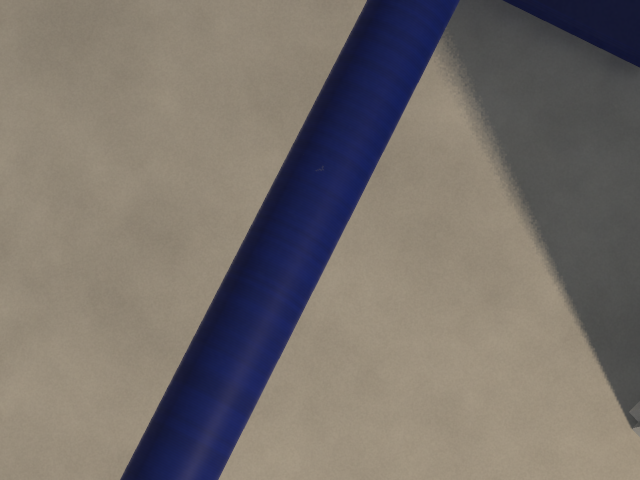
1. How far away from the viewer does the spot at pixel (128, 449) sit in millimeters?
roughly 563 mm
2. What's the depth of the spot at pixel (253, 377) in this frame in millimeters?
roughly 389 mm
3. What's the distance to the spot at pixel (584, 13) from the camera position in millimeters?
roughly 587 mm
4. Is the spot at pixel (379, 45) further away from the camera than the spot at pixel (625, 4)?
no
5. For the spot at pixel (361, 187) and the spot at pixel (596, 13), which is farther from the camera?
the spot at pixel (596, 13)
